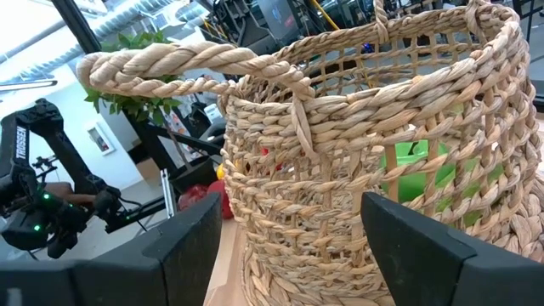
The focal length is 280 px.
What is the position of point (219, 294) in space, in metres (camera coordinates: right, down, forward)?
(-0.072, 0.194, 0.381)

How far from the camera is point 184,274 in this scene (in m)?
0.07

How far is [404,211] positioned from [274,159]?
0.10m

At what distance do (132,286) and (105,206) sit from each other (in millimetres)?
895

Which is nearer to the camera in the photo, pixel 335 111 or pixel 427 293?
pixel 427 293

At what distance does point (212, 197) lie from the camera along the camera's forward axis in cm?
9.8

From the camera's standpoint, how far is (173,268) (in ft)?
0.21

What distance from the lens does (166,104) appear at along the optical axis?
609mm

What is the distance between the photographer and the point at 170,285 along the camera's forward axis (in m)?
0.06

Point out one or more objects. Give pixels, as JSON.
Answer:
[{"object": "loop handle", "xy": [170, 63]}]

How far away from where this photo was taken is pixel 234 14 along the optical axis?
23.93 inches

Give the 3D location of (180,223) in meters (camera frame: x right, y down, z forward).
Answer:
(-0.025, 0.019, 0.076)

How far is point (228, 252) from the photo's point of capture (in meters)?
0.46

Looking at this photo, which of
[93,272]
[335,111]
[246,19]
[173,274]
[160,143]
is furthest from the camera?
[160,143]

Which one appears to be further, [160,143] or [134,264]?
[160,143]

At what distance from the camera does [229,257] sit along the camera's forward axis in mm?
453

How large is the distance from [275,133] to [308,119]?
25 millimetres

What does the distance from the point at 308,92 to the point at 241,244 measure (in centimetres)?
38.2
